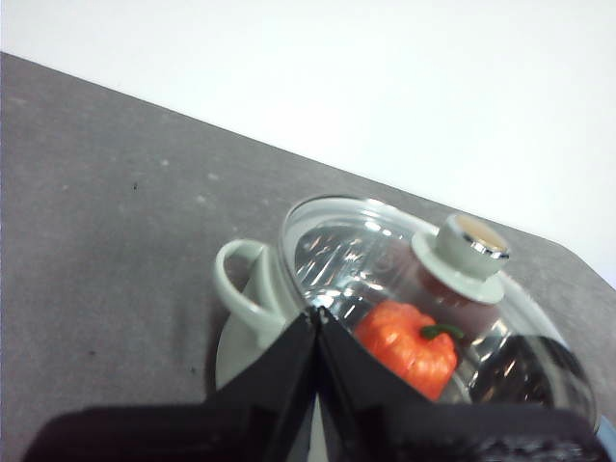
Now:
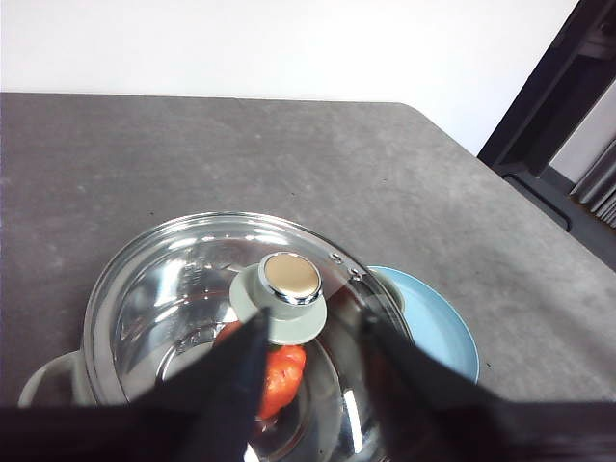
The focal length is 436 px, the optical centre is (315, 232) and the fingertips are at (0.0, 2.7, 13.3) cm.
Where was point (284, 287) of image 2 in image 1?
[474, 237]
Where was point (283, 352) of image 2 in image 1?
[443, 340]
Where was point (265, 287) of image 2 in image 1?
[456, 232]
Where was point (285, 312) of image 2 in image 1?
[471, 261]
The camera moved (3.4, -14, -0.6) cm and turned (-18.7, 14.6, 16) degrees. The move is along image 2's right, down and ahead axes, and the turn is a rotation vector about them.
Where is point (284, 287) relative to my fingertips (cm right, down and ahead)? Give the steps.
Same point in image 1: (474, 237)
Lens distortion: small
Without the rotation = (474, 237) rotated by (18.7, -14.6, -16) degrees = (338, 65)
Parallax in y = 65 - 287 = -222 px
Pixels from centre = 65 - 232 = -167 px
Depth = (focal length * move down - pixels from centre * move ahead) / parallax = (436 * (-14) - (-167) * (-0.6)) / (-222) = (-6104 - 100.2) / (-222) = -6204.2 / (-222) = 27.9 cm
Right of the camera = (x - centre x) * depth / focal length = (284 - 315) * 27.9 / 436 = -2.0 cm
Down from the camera = (y - centre y) * depth / focal length = (287 - 232) * 27.9 / 436 = 3.5 cm
From the fingertips = (right, down, depth) - fingertips = (-2.0, 3.5, 27.9) - (0.0, 2.7, 13.3) = (-2.0, 0.8, 14.6) cm
Between the fingers? no
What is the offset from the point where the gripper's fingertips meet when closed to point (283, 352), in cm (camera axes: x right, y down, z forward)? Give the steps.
Same point in image 1: (443, 340)
Lens distortion: small
Without the rotation = (443, 340) rotated by (18.7, -14.6, -16) degrees = (332, 173)
Parallax in y = 173 - 352 = -179 px
Pixels from centre = 173 - 232 = -59 px
Depth = (focal length * move down - pixels from centre * move ahead) / parallax = (436 * (-14) - (-59) * (-0.6)) / (-179) = (-6104 - 35.4) / (-179) = -6139.4 / (-179) = 34.3 cm
Right of the camera = (x - centre x) * depth / focal length = (283 - 315) * 34.3 / 436 = -2.5 cm
Down from the camera = (y - centre y) * depth / focal length = (352 - 232) * 34.3 / 436 = 9.4 cm
From the fingertips = (right, down, depth) - fingertips = (-2.5, 9.4, 34.3) - (0.0, 2.7, 13.3) = (-2.5, 6.7, 21.0) cm
Between the fingers? no
